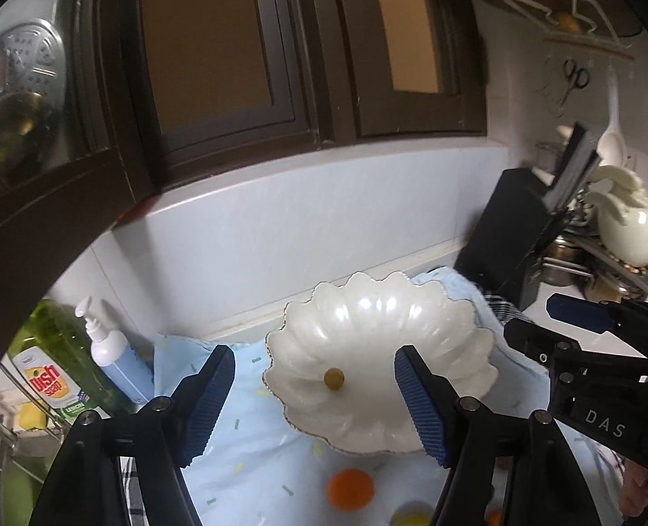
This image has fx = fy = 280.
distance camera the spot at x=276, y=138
0.433 m
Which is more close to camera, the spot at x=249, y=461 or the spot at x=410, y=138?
the spot at x=249, y=461
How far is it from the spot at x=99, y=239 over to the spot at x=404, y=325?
0.442 m
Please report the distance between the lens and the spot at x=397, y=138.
0.437 m
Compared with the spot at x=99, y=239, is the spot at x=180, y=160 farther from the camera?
yes
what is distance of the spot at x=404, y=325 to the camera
0.395 m
